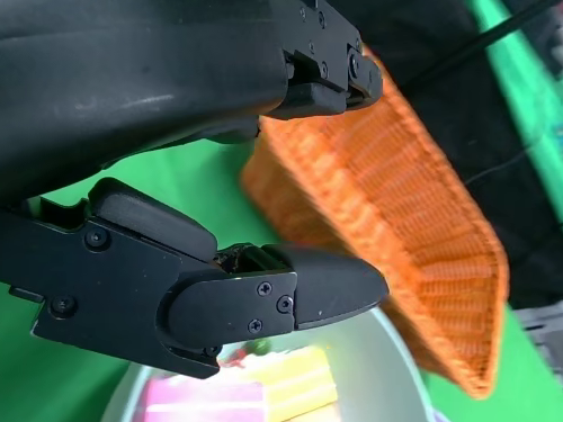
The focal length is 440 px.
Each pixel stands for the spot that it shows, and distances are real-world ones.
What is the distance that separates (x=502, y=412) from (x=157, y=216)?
1.850 feet

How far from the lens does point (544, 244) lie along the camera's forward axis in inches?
34.79

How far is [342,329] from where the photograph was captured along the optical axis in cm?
28.3

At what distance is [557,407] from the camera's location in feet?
2.008

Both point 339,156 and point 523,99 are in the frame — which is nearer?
point 339,156

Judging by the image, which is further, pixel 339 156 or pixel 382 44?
pixel 382 44

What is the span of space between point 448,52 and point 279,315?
2.725ft

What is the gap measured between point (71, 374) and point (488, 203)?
858 mm

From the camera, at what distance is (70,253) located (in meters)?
0.069

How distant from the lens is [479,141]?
846mm

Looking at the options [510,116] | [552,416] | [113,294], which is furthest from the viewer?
[510,116]

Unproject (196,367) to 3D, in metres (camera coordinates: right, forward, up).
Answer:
(-0.016, 0.084, -0.030)

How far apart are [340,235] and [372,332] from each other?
6.6cm

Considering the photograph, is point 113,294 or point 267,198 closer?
point 113,294

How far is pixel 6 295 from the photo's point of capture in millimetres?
228

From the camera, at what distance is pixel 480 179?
879 millimetres

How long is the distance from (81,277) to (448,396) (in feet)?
1.521

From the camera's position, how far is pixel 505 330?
0.587 m

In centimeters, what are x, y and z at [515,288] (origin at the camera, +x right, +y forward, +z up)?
(52.1, 95.7, -17.3)

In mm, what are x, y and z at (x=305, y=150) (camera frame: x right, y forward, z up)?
(23, 424, 58)

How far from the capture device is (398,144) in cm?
43.0

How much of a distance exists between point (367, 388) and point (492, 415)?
30.0 centimetres

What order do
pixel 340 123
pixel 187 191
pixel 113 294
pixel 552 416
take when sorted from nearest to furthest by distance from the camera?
pixel 113 294 < pixel 187 191 < pixel 340 123 < pixel 552 416
